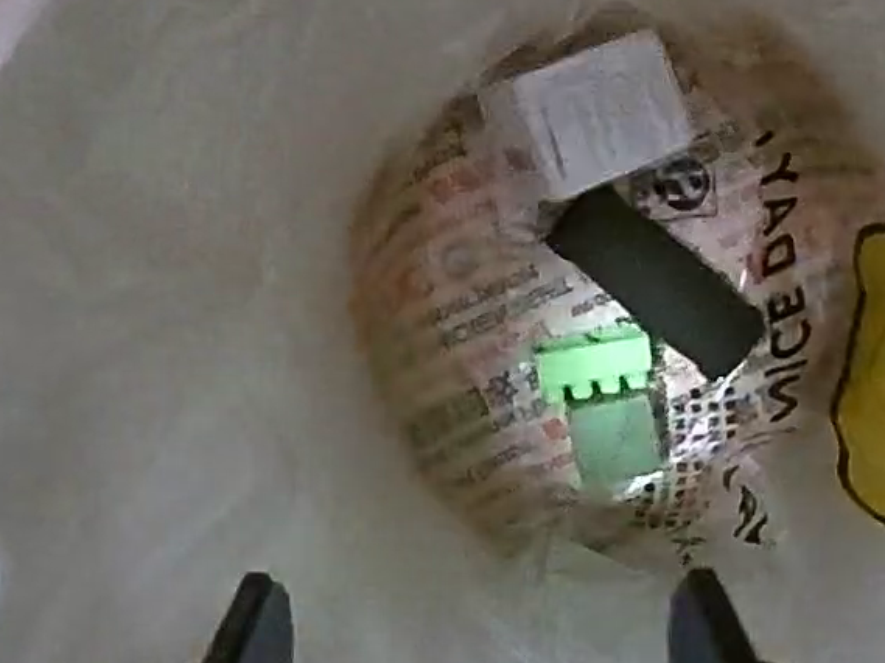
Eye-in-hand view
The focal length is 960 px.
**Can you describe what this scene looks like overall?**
The view looks down onto pale, translucent plastic, with a rounded area in it where printed text shows through. A few small items are grouped there, including a black block, a whitish rectangular piece and a bright green piece with notches. Part of a yellow shape with a dark outline is visible at the right edge, and two dark gripper tips show at the bottom.

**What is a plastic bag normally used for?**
It is normally used for carrying or holding things, such as shopping or rubbish.

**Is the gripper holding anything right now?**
No, there is nothing between its two dark fingertips.

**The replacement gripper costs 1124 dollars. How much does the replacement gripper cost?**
1124 dollars

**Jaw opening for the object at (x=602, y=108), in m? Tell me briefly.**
The estimated width of the object at (x=602, y=108) is 0.063 meters.

